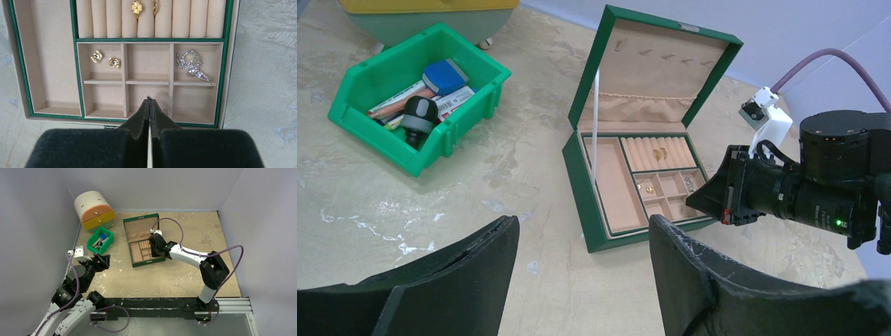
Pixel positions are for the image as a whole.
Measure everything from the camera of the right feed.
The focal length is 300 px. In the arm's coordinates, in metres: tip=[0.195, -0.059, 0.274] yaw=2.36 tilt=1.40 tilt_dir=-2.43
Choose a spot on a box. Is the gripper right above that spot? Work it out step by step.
Box: at (605, 234)
Spot straight below the gripper: (502, 299)
Error right in the image: about 0.110 m
Error up in the image: about 0.077 m
Image right, in the arm's axes = (cos(yaw), sin(yaw)) = (cos(2.36), sin(2.36)) = (-0.710, 0.704)
Image up, in the arm's axes = (-sin(yaw), cos(yaw)) = (-0.704, -0.710)
Move = error right * image right + error up * image up = 0.110 * (-0.710, 0.704) + 0.077 * (-0.704, -0.710) = (-0.132, 0.023) m
New position = tip + move = (0.195, -0.059) + (-0.132, 0.023) = (0.063, -0.036) m
Distance to move = sqrt((-0.132)^2 + 0.023^2) = 0.134 m
Lined up (within 0.02 m)? 0.134 >= 0.02, so no
